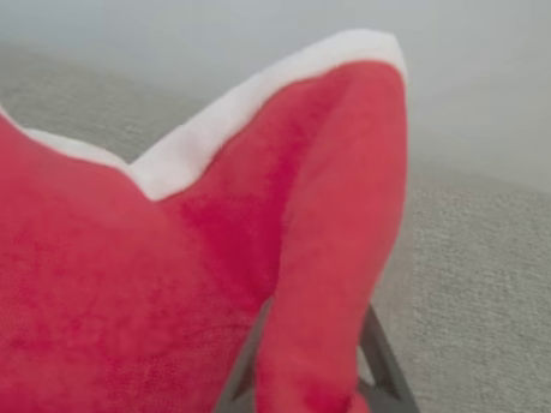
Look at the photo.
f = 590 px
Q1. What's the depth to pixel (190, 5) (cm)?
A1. approximately 34.8 cm

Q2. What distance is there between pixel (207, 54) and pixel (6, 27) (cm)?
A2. approximately 11.9 cm

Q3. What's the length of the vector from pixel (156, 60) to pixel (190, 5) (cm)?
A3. approximately 4.2 cm

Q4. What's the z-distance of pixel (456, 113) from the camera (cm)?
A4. approximately 35.8 cm

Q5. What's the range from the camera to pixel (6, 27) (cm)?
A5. approximately 37.7 cm

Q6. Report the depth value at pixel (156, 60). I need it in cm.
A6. approximately 37.2 cm

